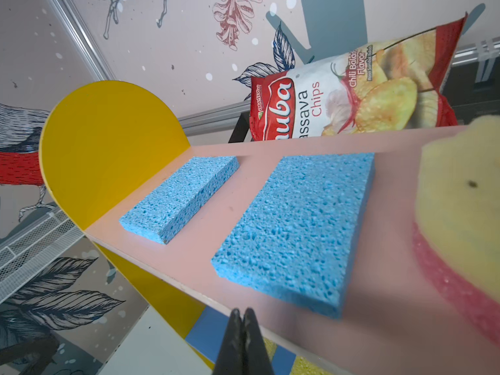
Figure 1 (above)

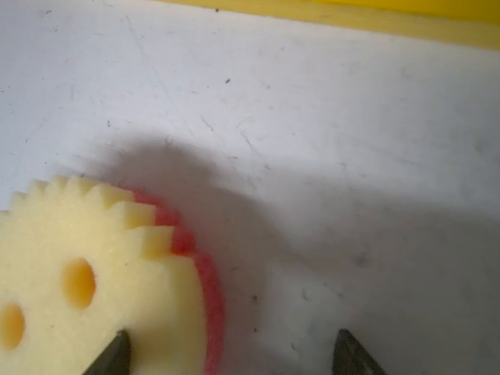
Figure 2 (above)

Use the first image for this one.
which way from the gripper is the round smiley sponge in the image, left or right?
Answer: Right
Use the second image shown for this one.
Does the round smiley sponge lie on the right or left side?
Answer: Left
